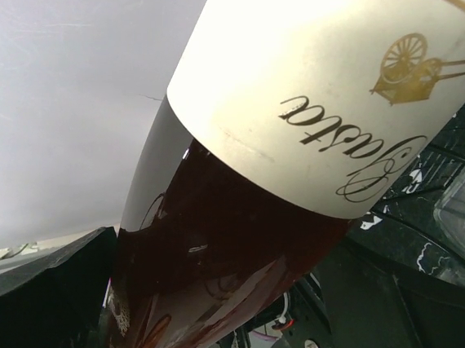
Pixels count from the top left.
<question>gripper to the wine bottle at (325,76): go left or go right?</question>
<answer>right</answer>
